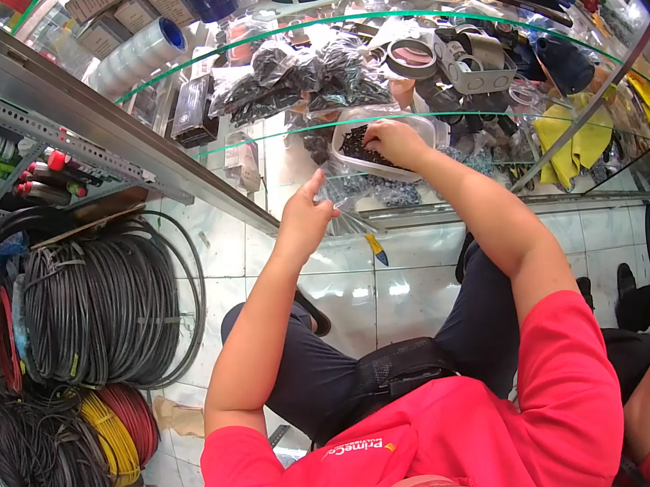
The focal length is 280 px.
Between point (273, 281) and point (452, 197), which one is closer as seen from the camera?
point (273, 281)

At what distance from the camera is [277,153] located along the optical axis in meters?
0.742

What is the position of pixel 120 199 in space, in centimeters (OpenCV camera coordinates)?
(-88.7, -20.3, 95.5)

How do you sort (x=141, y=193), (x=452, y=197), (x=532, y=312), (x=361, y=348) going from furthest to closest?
(x=141, y=193) → (x=361, y=348) → (x=452, y=197) → (x=532, y=312)

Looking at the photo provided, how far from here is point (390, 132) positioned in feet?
1.320

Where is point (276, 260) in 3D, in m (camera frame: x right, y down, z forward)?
(-0.054, 0.019, 0.310)

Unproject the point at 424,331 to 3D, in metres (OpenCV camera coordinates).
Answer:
(0.299, 0.257, 0.756)

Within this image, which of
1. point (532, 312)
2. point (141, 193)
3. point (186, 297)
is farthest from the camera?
point (141, 193)

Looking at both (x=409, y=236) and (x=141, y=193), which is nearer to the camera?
(x=409, y=236)

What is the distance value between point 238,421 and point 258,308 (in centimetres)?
14.3

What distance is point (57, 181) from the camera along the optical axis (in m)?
0.686

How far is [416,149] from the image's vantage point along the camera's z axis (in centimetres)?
38.0

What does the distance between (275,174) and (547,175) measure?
0.714m

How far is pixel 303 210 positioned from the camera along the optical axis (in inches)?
12.87

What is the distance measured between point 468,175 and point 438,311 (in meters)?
0.545

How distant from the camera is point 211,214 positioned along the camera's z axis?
94.2cm

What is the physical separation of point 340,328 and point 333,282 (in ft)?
0.457

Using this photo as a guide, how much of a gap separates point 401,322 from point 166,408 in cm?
94.9

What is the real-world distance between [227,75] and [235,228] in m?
0.656

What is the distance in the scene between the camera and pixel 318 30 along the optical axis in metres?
0.321

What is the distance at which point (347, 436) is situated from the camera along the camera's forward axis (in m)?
0.297

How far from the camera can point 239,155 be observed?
0.487 meters

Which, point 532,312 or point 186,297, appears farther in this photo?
point 186,297
